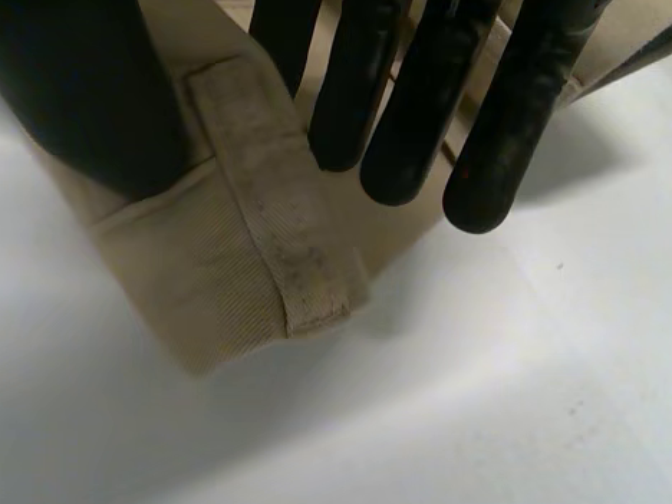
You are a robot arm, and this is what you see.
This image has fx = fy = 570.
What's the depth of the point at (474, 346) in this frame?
Roughly 25.4 cm.
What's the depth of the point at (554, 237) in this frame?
Roughly 32.0 cm.
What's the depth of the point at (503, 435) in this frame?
Roughly 23.6 cm.
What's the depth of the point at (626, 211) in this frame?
Roughly 36.6 cm.
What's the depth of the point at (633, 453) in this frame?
Roughly 26.1 cm.
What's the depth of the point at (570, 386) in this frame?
Roughly 26.6 cm.
